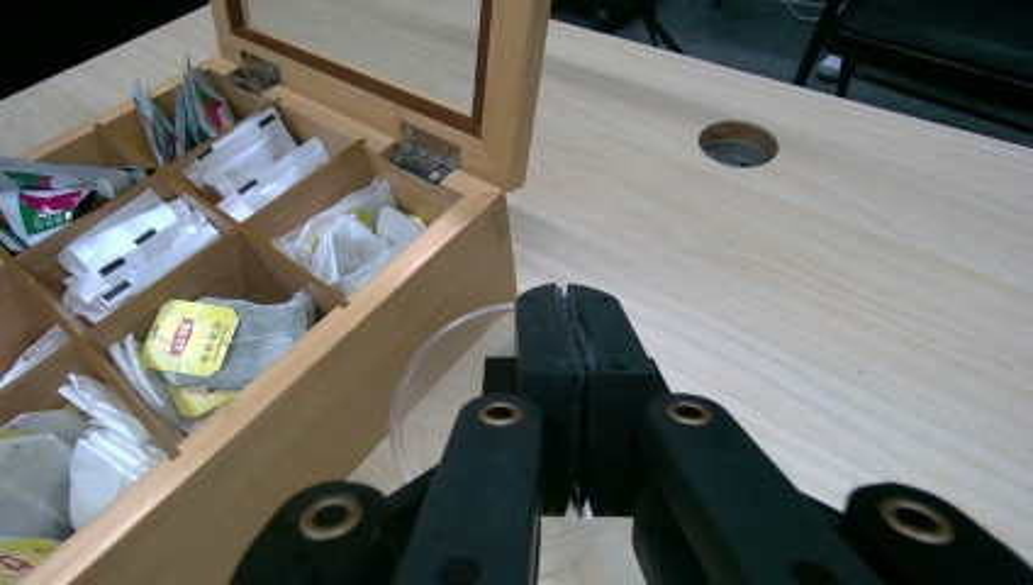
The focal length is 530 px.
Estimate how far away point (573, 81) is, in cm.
40.7
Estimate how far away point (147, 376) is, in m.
0.191
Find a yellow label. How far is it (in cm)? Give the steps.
Position in the image: (191, 332)
Edge pixels: (150, 332), (227, 344)
Apparent span = √((227 − 150)² + (344 − 332)²) = 78 px
Real span ≈ 3.1 cm
Depth = focal length × real span / apparent span = 530 × 3.1 / 78 = 21.1 cm
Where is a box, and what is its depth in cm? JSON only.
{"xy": [288, 437], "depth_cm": 18.6}
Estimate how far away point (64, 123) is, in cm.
42.8
